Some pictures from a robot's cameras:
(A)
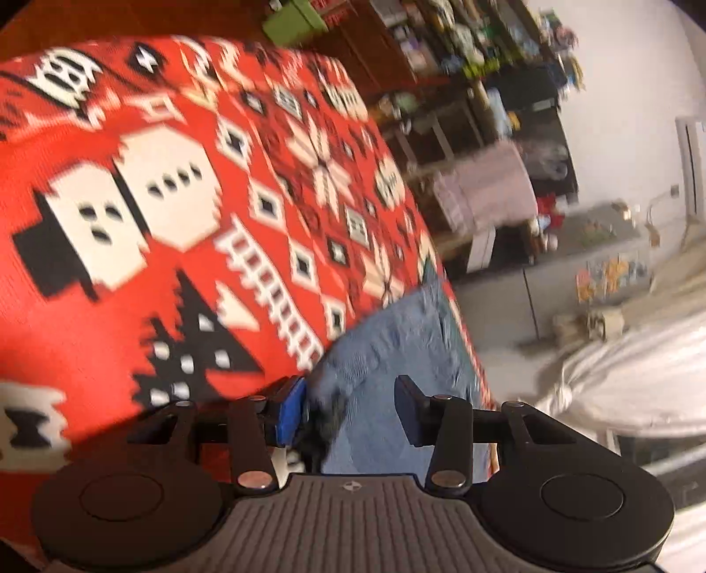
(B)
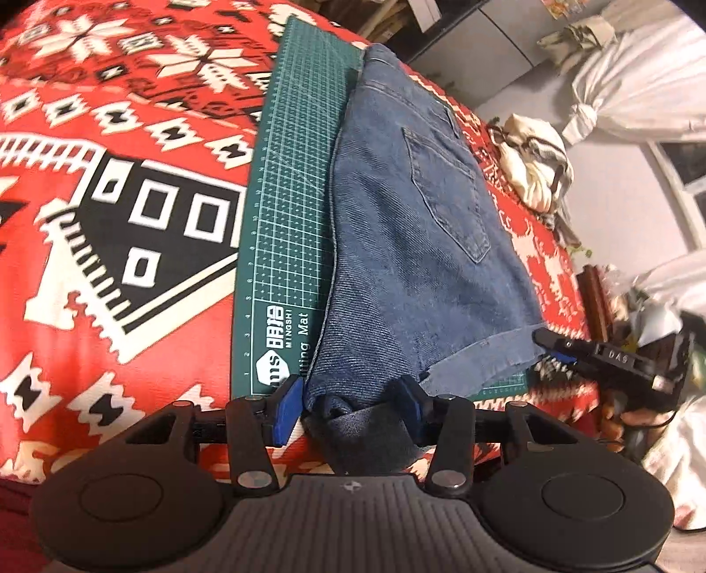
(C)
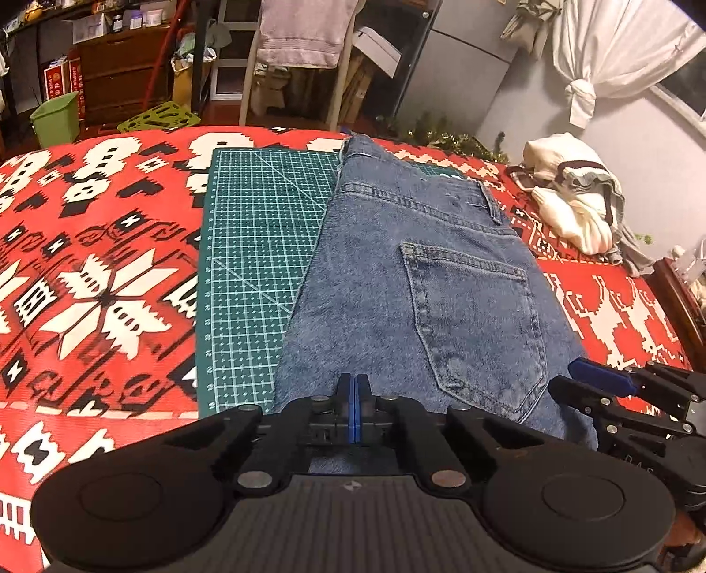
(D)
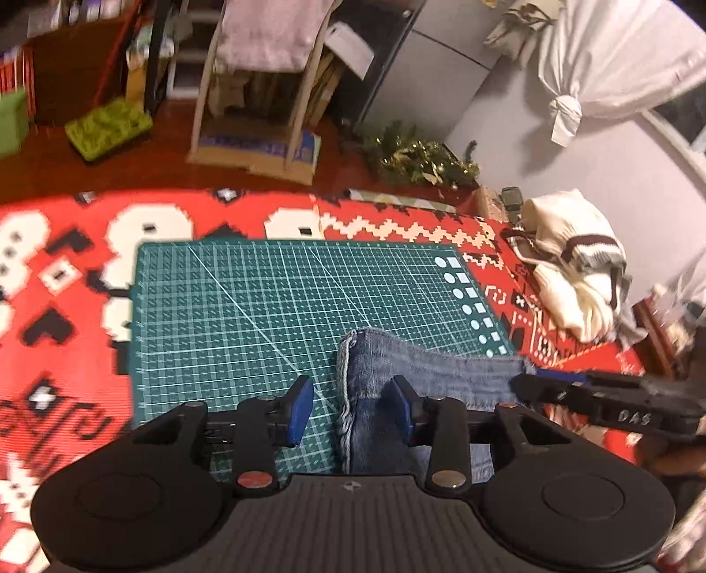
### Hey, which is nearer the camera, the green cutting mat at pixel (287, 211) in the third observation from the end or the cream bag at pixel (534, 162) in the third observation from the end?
The green cutting mat

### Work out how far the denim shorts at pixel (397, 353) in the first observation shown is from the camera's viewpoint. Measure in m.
0.279 m

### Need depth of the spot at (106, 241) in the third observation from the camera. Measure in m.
0.190 m

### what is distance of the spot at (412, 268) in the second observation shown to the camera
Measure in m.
0.224 m

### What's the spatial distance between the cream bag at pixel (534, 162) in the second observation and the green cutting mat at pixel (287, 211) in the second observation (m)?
0.477 m

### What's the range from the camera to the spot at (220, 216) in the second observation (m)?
0.176 m

